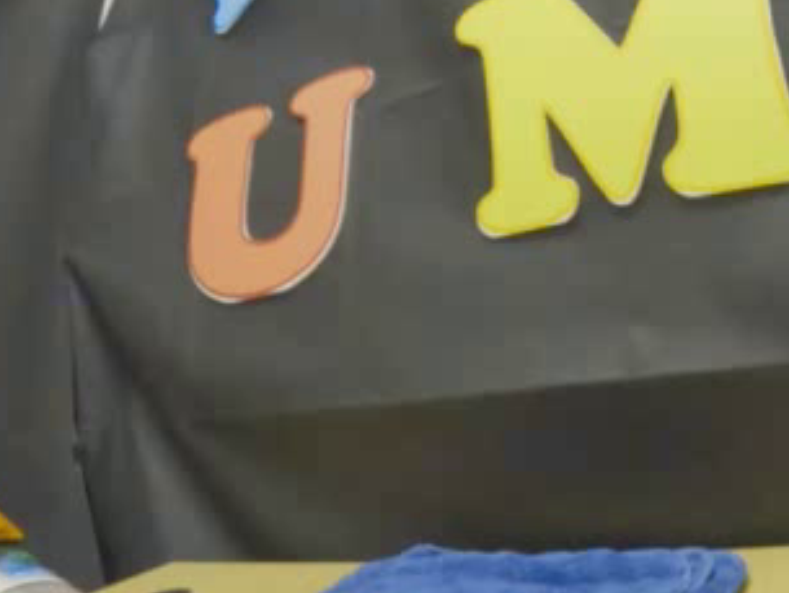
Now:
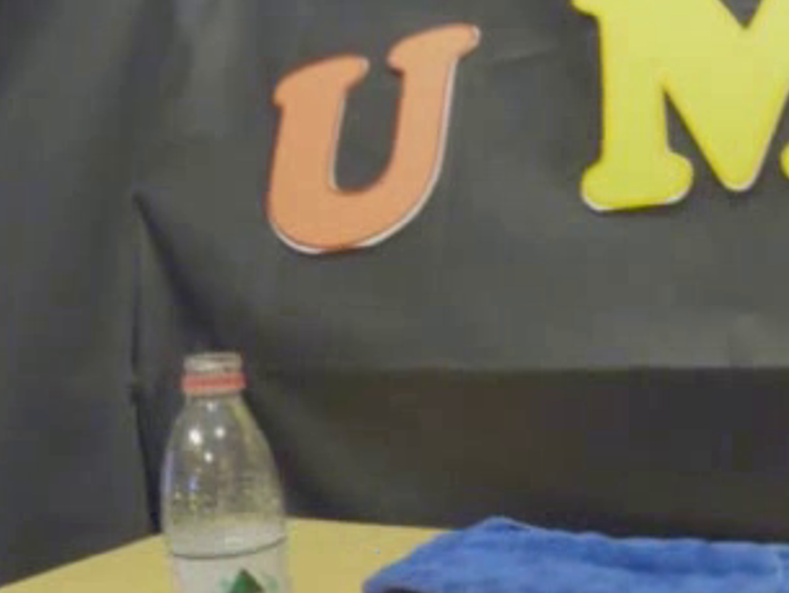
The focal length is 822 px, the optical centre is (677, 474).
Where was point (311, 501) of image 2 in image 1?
[249, 544]
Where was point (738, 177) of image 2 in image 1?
[622, 191]
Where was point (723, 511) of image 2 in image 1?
[639, 520]
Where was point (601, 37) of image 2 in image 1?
[485, 67]
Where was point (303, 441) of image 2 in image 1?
[239, 486]
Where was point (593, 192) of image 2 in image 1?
[488, 220]
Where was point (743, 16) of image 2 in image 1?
[616, 34]
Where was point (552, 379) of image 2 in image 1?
[463, 405]
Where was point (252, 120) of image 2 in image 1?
[168, 176]
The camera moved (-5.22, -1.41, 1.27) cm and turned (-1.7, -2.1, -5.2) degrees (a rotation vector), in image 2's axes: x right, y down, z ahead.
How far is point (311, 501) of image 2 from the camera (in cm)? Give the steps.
Match in image 1: (249, 544)
Lens distortion: too large to triangulate
Estimated depth: about 93.4 cm
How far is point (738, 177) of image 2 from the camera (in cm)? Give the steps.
Match in image 1: (622, 191)
Lens distortion: too large to triangulate
Estimated depth: about 70.4 cm
